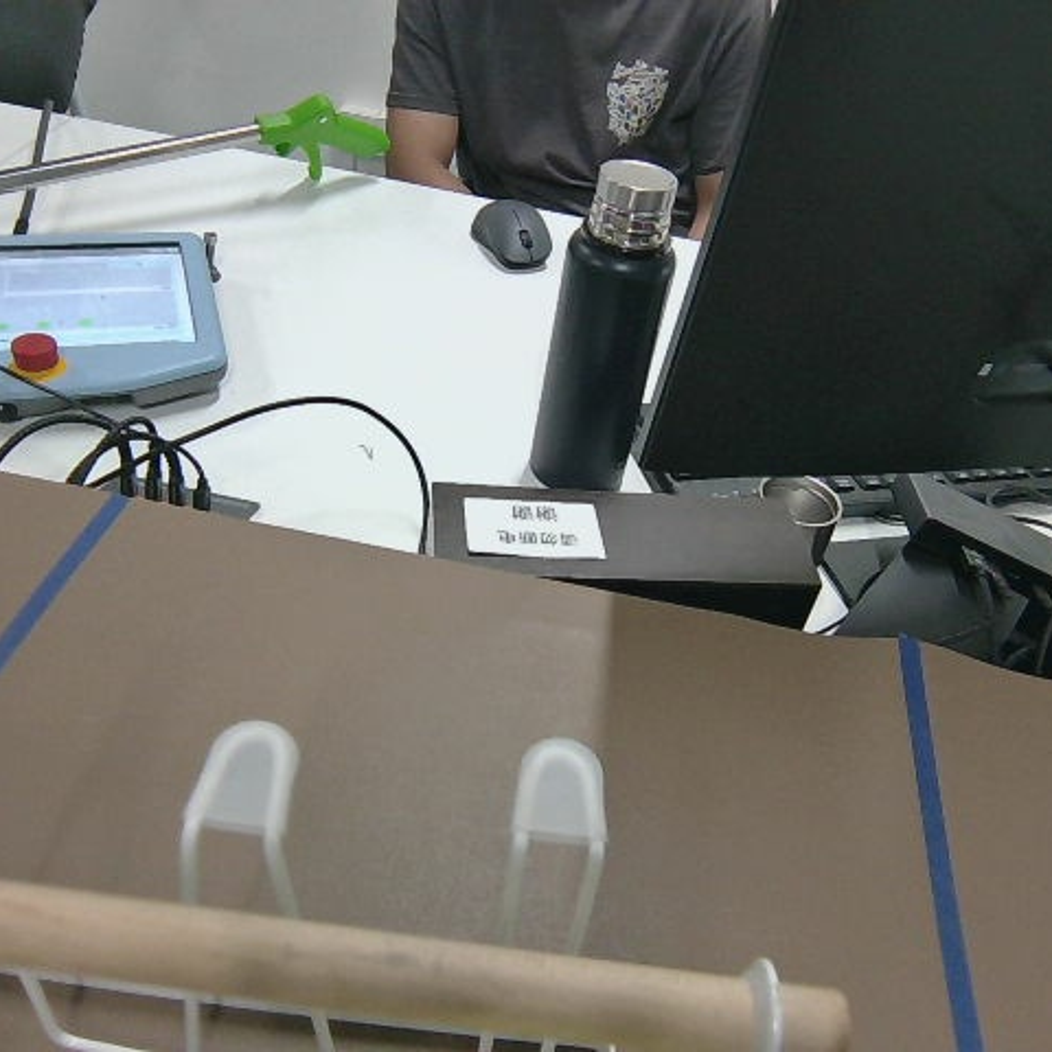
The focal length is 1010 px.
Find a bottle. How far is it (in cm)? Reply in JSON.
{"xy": [616, 272], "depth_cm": 62.1}
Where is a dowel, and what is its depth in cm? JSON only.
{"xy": [360, 974], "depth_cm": 17.1}
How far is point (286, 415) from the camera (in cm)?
75.0
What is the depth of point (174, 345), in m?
0.738
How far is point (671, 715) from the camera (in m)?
0.453
